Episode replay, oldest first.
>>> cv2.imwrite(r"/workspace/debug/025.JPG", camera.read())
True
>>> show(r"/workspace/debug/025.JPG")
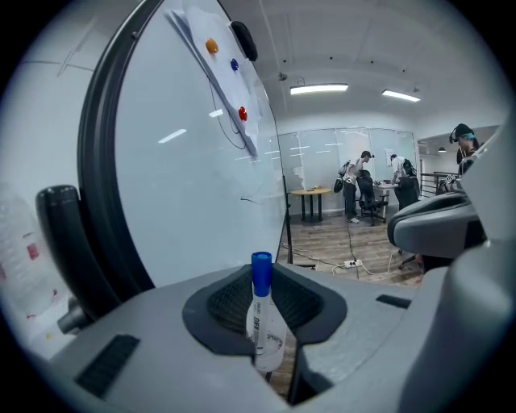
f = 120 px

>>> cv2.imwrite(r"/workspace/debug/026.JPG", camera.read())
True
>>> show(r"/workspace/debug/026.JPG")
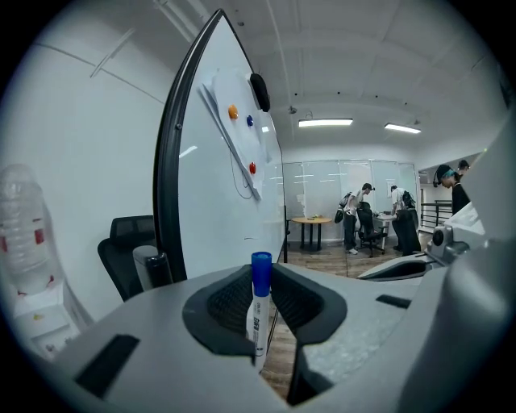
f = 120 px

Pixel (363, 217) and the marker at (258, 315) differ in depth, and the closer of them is the marker at (258, 315).
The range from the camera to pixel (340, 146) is 9.8 feet.
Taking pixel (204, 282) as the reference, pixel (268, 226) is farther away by 1.3 feet.
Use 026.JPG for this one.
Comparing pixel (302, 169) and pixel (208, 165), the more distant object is pixel (302, 169).
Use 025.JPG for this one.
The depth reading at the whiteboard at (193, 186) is 0.3 feet.
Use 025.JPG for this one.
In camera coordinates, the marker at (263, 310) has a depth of 0.4 feet.
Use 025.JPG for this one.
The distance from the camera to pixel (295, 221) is 9.4 feet.
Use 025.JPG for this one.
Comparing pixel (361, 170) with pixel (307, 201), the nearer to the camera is pixel (361, 170).
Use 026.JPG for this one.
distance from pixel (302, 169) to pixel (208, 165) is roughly 11.7 feet
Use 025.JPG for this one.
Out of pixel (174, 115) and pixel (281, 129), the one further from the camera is pixel (281, 129).
